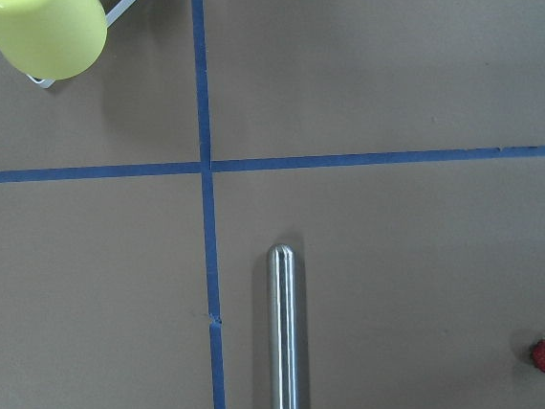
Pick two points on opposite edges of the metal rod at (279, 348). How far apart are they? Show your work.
True size ≈ 2.1 cm
Opposite edges: (271, 348), (295, 348)
Size in pixels = 295 - 271 = 24 px
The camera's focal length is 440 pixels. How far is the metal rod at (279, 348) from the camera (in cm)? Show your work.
Depth = focal length * true size / size in pixels = 440 * 2.1 / 24 = 38.5 cm
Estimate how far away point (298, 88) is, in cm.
39.4
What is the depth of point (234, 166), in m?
0.392
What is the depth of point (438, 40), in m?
0.399
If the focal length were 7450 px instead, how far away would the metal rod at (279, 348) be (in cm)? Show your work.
Depth = focal length * true size / size in pixels = 7450 * 2.1 / 24 = 651.9 cm
